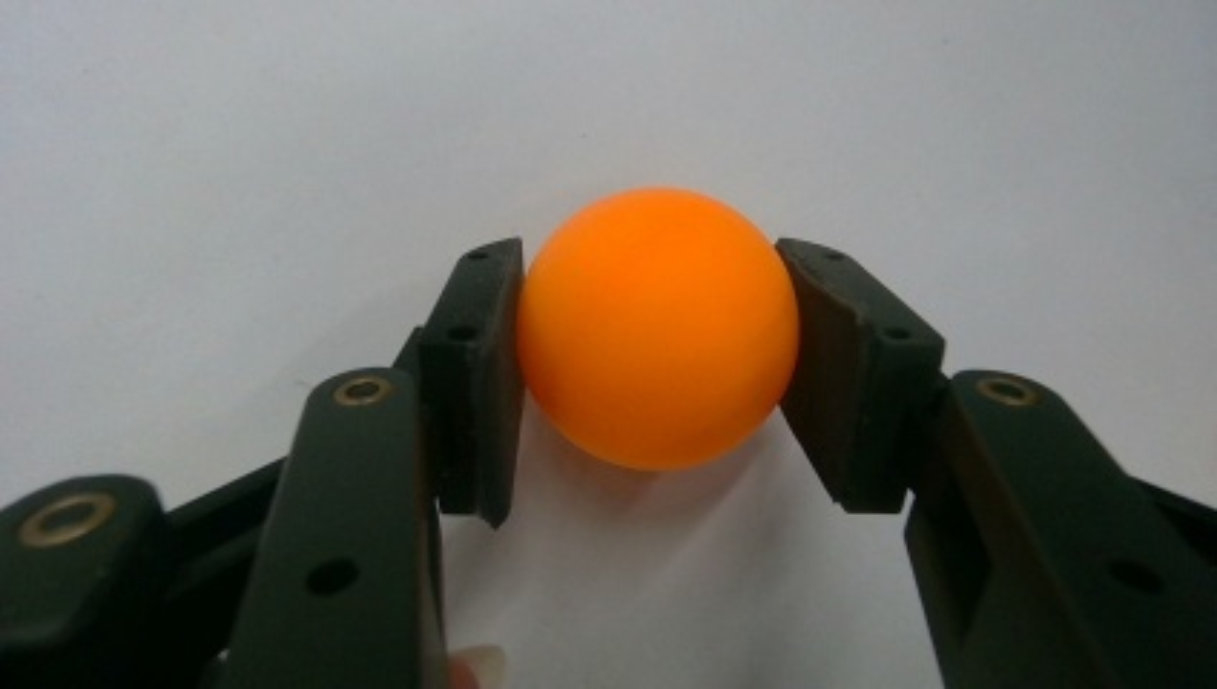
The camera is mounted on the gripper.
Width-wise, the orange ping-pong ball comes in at 4 centimeters.
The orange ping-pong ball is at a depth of 8 centimeters.
